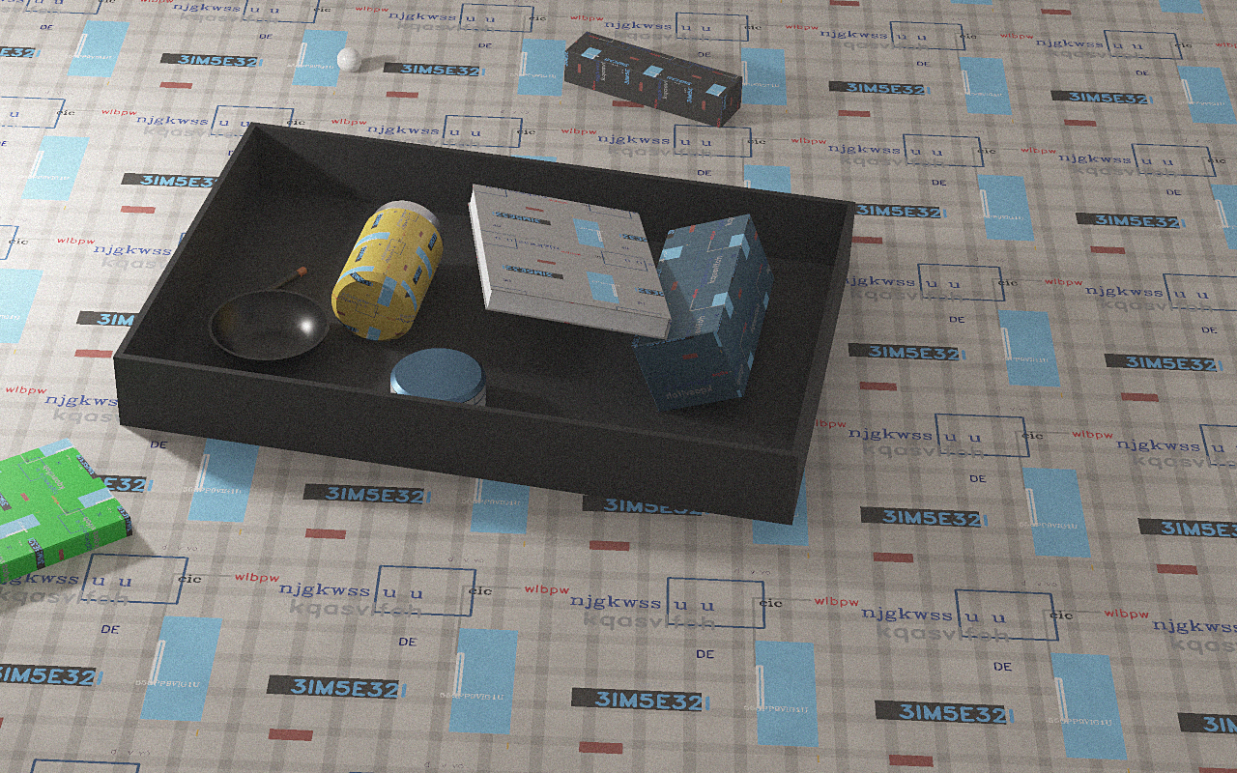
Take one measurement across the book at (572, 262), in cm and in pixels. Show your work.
Physical span ≈ 16.9 cm
Opposite edges: (475, 246), (657, 276)
Span in pixels = √((657 − 475)² + (276 − 246)²) = 184 px
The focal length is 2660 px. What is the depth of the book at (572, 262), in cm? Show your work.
Distance = focal length × physical span / span in pixels = 2660 × 16.9 / 184 = 244.3 cm
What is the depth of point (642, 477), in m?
2.27
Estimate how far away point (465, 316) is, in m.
2.49
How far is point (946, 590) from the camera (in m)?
2.21
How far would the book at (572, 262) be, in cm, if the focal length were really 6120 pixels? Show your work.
Distance = focal length × physical span / span in pixels = 6120 × 16.9 / 184 = 562.1 cm
